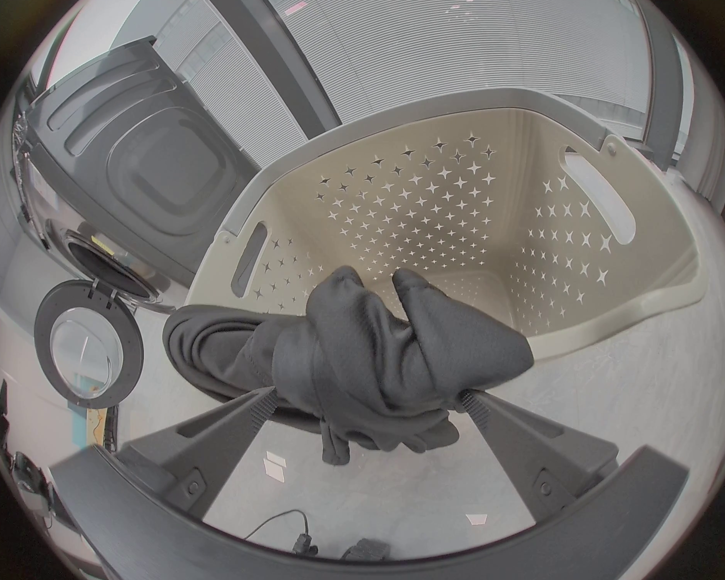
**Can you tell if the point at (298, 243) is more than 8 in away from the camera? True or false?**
True.

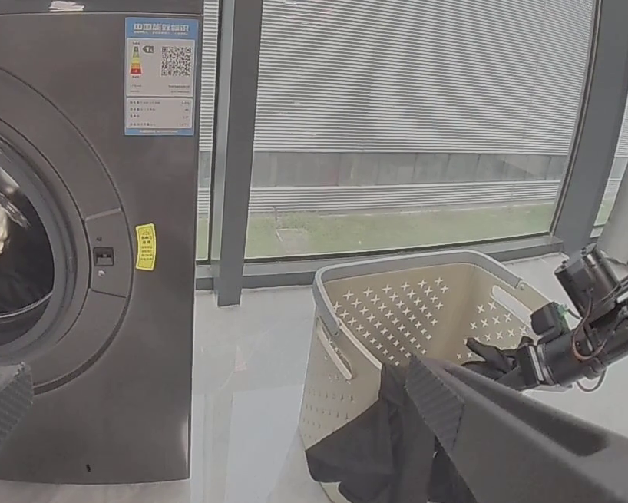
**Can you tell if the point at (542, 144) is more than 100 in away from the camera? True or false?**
False.

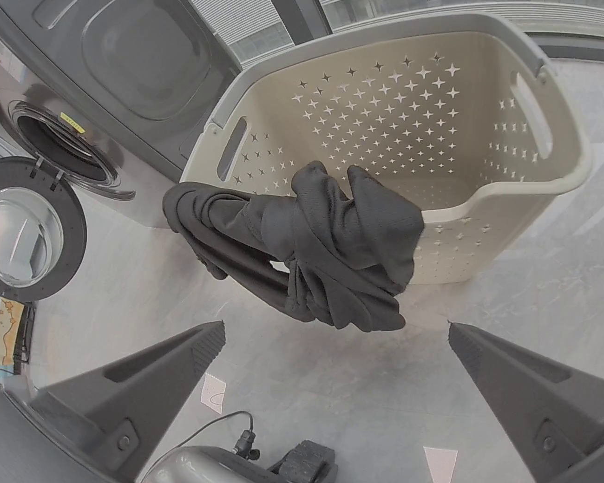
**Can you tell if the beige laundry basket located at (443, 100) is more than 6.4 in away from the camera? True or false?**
True.

